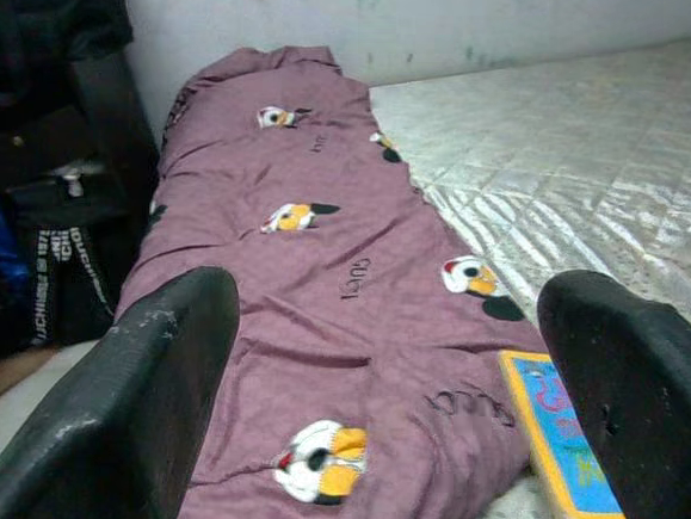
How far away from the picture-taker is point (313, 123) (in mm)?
1138

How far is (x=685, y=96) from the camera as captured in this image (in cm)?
112.0

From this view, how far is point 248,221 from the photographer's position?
0.81 metres

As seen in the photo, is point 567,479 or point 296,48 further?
point 296,48

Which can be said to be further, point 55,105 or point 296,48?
point 296,48

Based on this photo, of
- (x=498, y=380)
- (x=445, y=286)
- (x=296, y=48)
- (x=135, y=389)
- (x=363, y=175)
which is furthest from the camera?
(x=296, y=48)

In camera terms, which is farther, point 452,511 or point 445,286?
point 445,286

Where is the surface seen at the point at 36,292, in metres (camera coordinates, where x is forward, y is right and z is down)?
(1.106, -0.694, 0.075)

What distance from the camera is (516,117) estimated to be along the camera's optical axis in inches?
43.93

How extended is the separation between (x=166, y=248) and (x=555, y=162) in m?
0.71

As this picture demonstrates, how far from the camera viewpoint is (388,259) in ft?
2.18

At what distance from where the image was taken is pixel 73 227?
3.573 ft

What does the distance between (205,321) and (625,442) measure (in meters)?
0.07

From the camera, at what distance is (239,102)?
3.923ft

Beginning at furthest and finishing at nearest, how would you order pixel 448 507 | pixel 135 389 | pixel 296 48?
pixel 296 48 > pixel 448 507 > pixel 135 389

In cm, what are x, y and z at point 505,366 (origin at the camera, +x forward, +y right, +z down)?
(46.5, 15.5, 10.4)

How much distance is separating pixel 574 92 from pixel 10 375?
149.3cm

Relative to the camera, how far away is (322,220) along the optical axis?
0.78 metres

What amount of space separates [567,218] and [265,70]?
2.942 feet

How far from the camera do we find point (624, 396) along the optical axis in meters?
0.07

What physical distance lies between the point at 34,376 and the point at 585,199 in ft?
3.97

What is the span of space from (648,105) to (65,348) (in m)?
1.49

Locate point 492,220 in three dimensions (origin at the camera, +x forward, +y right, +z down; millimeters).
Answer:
(762, 233, -63)
